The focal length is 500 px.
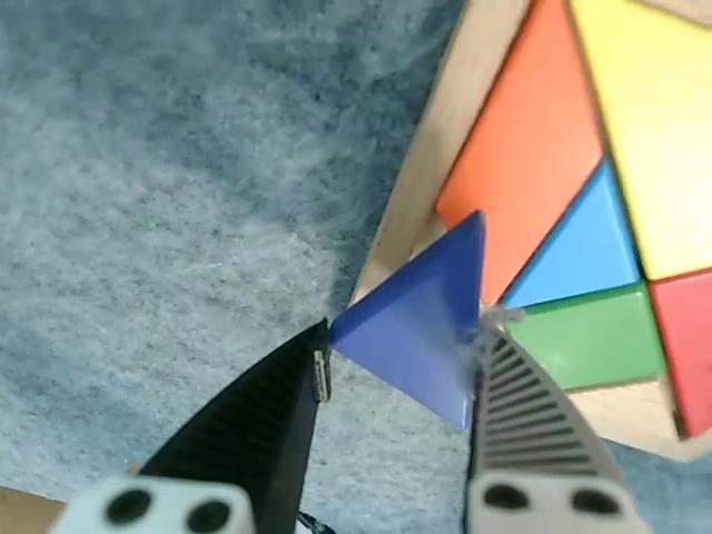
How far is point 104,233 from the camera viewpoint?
0.500 ft

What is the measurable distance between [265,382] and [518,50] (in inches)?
3.22

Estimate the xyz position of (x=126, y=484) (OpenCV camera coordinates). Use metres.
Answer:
(-0.034, 0.033, 0.076)

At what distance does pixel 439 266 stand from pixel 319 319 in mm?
70

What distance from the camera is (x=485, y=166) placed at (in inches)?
4.27

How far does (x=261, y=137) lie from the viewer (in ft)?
0.40

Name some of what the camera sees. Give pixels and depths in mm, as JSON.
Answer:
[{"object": "wooden tray", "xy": [445, 124], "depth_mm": 104}]

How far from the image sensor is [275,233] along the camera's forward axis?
0.14 m

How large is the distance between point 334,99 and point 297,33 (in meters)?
0.01

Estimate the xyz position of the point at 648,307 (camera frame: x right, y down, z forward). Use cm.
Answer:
(7.1, 1.0, 12.3)

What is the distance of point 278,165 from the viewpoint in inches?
4.97

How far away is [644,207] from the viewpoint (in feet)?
0.35

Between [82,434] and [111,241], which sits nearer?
[111,241]

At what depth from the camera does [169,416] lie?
217 mm

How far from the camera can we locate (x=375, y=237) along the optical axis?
0.13m

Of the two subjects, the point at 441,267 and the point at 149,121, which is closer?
the point at 441,267

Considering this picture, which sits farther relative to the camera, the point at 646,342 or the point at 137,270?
the point at 137,270
